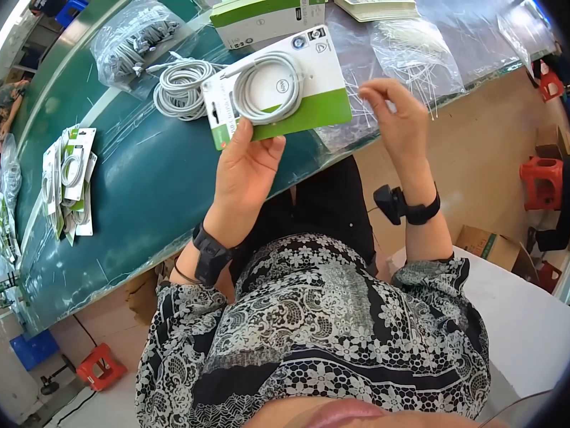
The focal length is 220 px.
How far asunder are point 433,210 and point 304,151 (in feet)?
0.723

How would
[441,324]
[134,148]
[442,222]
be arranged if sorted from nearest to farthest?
[441,324]
[442,222]
[134,148]

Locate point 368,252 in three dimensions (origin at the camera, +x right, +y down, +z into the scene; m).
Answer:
(0.201, 0.093, 0.493)

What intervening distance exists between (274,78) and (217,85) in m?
0.086

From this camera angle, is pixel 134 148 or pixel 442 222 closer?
pixel 442 222

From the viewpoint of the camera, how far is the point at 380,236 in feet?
3.649

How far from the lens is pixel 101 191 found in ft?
1.245

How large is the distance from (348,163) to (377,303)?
407 millimetres

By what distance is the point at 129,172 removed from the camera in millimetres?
371

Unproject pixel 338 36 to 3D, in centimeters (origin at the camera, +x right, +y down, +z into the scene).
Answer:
(11.0, -33.4, 30.5)

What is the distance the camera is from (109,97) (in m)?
0.339

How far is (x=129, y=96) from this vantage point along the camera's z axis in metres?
0.344

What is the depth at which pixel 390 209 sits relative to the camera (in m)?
0.307

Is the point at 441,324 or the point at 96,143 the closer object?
the point at 441,324

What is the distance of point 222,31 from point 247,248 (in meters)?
0.467

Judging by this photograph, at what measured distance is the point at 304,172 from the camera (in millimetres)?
350

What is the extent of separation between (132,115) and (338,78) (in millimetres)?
434

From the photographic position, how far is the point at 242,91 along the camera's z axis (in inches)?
8.33

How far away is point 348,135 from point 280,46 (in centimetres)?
19.7

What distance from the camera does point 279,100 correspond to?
0.668ft

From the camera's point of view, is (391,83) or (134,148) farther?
(134,148)

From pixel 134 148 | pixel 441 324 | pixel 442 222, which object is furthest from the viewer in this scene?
pixel 134 148

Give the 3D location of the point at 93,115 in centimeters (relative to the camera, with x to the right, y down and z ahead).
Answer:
(-47.8, -24.9, 34.9)
